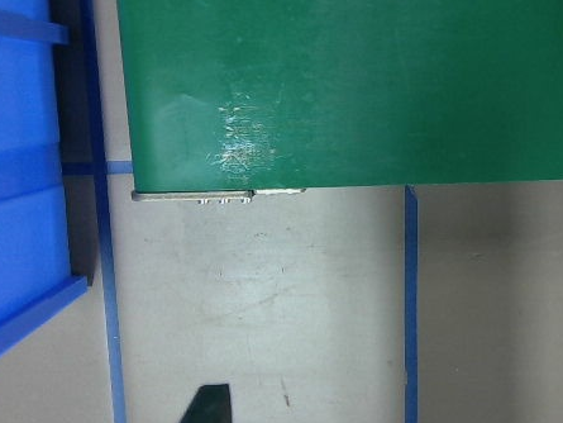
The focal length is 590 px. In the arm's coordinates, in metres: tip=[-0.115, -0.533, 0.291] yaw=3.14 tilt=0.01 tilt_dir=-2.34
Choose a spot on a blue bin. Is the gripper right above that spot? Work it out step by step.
Blue bin: pixel (19, 283)
Where the gripper would land: (387, 216)
Gap right in the image ≈ -0.247 m
Gap up in the image ≈ -0.027 m
Image right, in the arm's axes = (cos(yaw), sin(yaw)) = (cos(3.14), sin(3.14)) = (-1.000, 0.002)
Image up, in the arm's axes = (-sin(yaw), cos(yaw)) = (-0.002, -1.000)
Move = gap right × image right + gap up × image up = -0.247 × (-1.000, 0.002) + (-0.027) × (-0.002, -1.000) = (0.247, 0.027) m
Goal = tip + move = (-0.115, -0.533) + (0.247, 0.027) = (0.132, -0.506) m
Length of the move = √(0.247² + 0.027²) = 0.248 m
Lined up (within 0.02 m)? 0.248 ≥ 0.02, so no
